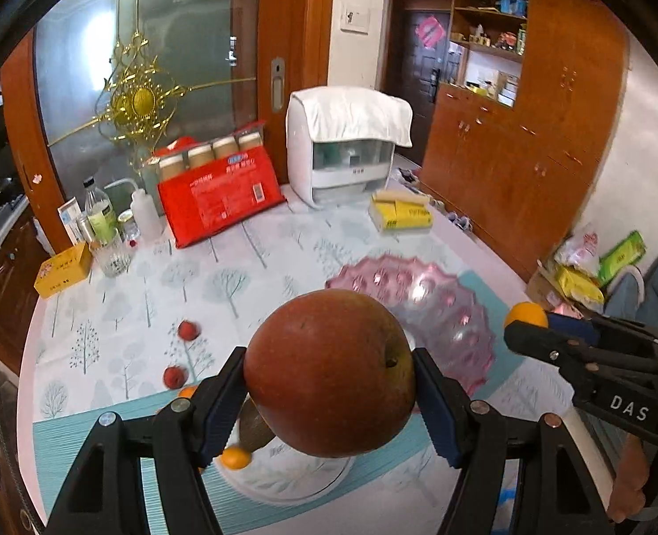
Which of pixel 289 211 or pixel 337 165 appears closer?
pixel 337 165

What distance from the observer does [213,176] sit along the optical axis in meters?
0.528

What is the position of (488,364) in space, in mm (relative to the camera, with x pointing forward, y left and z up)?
(318, -225, -134)

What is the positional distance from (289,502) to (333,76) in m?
0.903

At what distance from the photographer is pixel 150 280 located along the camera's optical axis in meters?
0.478

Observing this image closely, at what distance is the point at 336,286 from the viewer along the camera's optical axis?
41.7cm

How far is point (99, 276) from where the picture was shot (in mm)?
474

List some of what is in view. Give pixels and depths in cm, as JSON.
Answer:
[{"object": "apple", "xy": [330, 373], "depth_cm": 7.5}, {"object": "counter", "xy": [130, 292], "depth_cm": 45.0}]

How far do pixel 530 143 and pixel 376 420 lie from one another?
1.973 m

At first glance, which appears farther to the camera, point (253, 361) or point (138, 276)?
point (138, 276)

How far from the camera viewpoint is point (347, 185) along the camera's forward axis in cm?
67.3

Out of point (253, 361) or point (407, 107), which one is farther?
point (407, 107)

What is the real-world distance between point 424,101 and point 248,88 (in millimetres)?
2658

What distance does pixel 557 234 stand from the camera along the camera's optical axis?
1.294 m

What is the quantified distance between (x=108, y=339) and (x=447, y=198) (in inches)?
94.78

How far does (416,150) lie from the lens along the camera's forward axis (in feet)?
9.392

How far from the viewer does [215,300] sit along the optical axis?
1.497ft

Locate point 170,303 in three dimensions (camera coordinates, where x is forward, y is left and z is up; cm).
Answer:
(44.3, 29.6, -6.3)
